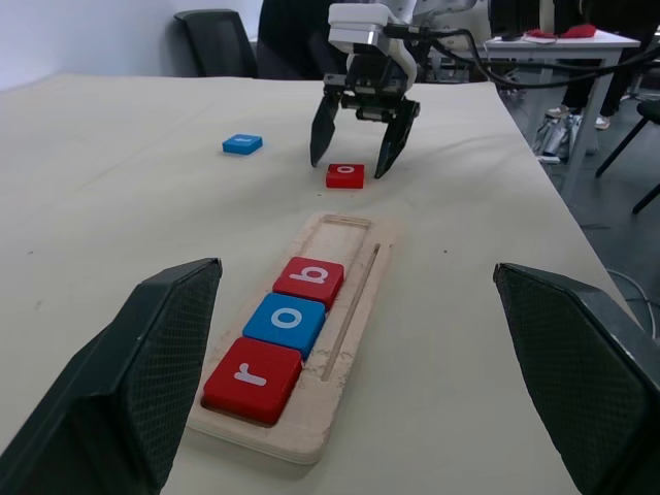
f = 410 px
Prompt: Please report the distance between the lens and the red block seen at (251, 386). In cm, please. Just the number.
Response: 14.2

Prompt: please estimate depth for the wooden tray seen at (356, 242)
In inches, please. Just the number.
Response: 9.6

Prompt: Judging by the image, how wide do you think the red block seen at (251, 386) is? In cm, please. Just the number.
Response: 3.0

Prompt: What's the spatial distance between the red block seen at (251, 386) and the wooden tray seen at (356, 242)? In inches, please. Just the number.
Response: 4.8

